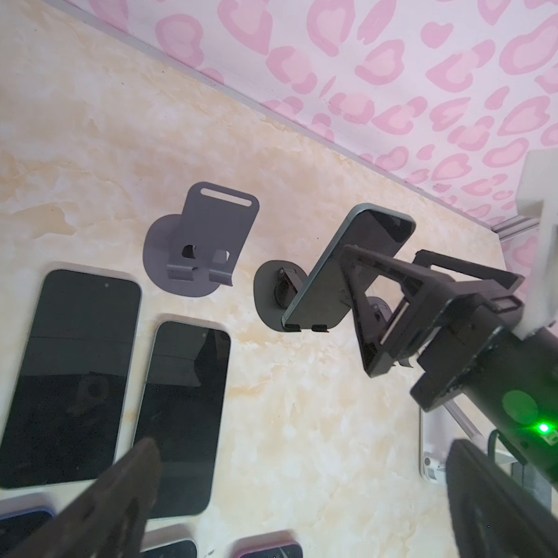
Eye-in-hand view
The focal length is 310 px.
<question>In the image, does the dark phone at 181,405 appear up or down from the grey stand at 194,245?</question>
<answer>Down</answer>
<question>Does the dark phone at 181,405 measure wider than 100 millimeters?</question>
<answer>No</answer>
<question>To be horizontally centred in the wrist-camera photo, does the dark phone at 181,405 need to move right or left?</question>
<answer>Right</answer>
